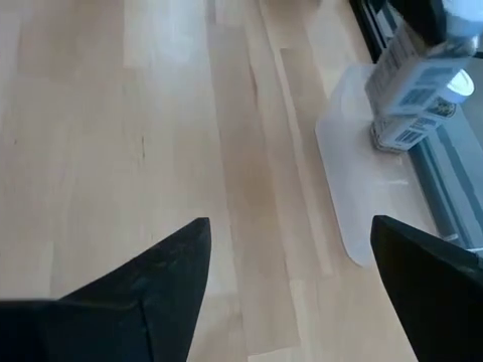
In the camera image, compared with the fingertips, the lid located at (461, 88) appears higher.
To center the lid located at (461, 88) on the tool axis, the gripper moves 18.2 centimetres right and 3.1 centimetres up.
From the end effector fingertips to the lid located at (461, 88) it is 29.2 centimetres.
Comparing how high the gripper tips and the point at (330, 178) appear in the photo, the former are lower.
